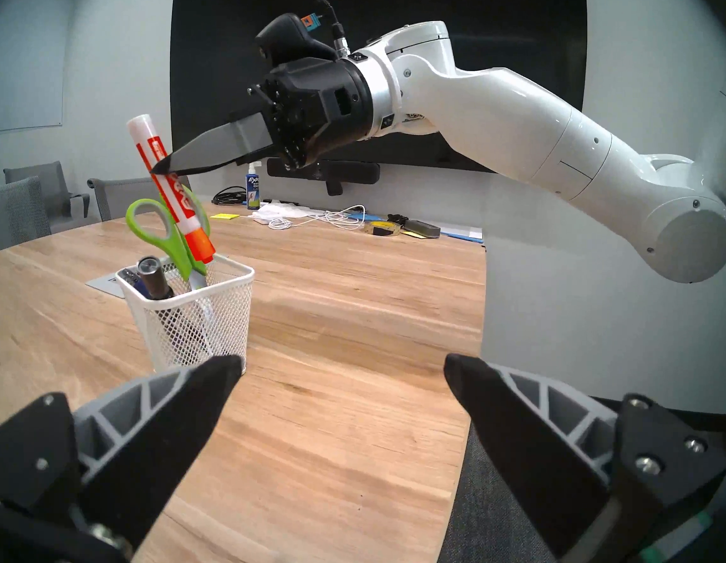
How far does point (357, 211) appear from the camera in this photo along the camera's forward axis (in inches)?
51.08

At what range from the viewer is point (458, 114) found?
0.874 ft

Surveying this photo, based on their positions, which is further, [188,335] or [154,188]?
[154,188]

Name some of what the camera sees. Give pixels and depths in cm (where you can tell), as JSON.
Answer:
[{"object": "white wire-mesh pen holder", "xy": [192, 316]}, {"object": "thick black marker", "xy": [153, 278], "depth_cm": 18.1}, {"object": "red-and-white marker", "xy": [149, 141], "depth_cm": 19.1}, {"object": "lime-green scissors", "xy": [162, 234]}]

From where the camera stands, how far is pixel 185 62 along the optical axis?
1158 millimetres

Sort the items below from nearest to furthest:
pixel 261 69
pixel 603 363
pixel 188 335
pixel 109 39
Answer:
pixel 188 335, pixel 261 69, pixel 603 363, pixel 109 39

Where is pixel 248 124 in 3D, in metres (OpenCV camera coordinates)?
(-0.083, -0.114, 0.211)

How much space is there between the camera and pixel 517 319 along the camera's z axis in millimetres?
1248

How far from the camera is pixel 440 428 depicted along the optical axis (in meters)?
0.261

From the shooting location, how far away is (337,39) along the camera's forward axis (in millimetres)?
243

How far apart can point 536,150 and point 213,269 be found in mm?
325

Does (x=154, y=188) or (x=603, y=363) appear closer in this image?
(x=154, y=188)

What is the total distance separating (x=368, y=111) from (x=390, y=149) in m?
0.872

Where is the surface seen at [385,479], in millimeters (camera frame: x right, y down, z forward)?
(17, 143, 212)

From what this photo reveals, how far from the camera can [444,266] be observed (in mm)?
687

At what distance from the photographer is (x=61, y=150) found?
177.0cm

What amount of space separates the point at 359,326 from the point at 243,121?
0.281 metres

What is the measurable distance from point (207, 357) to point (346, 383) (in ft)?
0.441
